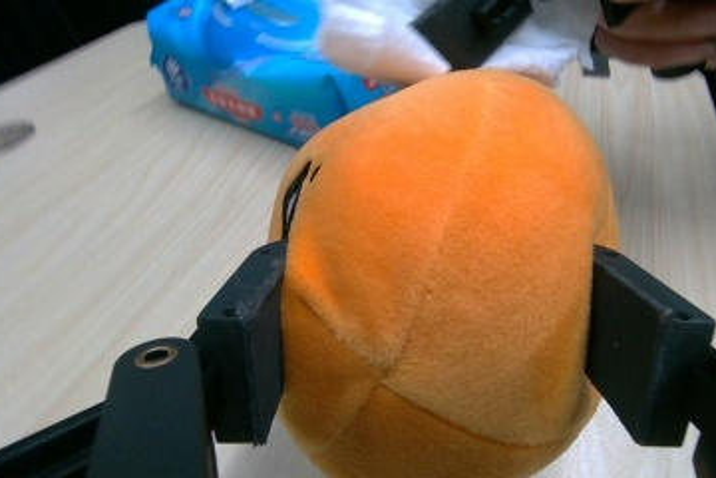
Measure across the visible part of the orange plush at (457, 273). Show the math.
Real span ~ 5.6 cm
Opposite edges: (287, 273), (589, 273)
Span in pixels = 589 - 287 = 302 px
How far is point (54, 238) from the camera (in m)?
0.252
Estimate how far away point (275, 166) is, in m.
0.290
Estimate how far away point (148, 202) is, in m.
0.270
